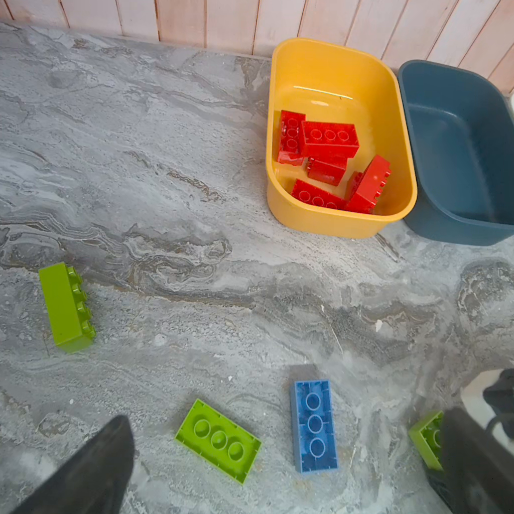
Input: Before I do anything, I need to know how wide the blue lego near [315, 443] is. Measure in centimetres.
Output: 3.6 cm
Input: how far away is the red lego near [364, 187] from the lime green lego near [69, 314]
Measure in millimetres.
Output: 287 mm
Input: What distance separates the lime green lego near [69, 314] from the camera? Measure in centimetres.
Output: 26.5 cm
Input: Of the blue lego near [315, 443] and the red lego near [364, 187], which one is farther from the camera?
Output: the red lego
